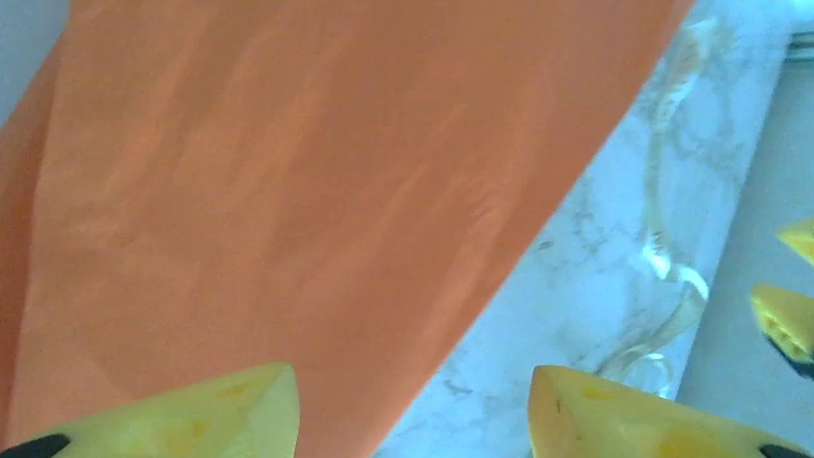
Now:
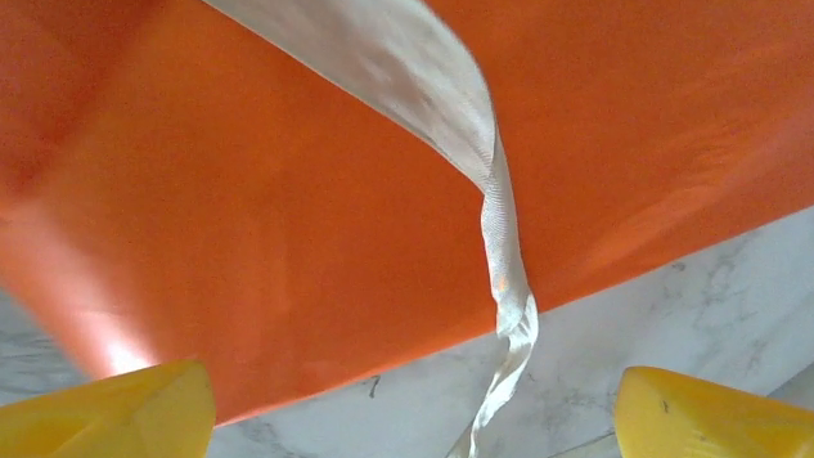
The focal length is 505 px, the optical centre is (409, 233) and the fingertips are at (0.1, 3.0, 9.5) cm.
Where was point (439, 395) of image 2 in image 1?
out of view
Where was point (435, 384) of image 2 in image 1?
[416, 454]
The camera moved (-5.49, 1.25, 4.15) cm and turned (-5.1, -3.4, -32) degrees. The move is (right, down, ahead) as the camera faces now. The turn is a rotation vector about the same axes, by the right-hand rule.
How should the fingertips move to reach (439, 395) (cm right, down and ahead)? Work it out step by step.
In image 1: out of view, so can't triangulate
Depth ≈ 26.3 cm
Right of the camera = (x - centre x) · depth / focal length = (439 - 409) · 26.3 / 505 = 1.6 cm
Down from the camera = (y - centre y) · depth / focal length = (395 - 233) · 26.3 / 505 = 8.4 cm
From the fingertips = (right, down, depth) - fingertips = (1.6, 8.4, 26.3) - (0.1, 3.0, 9.5) = (1.5, 5.4, 16.8) cm
Between the fingers? no
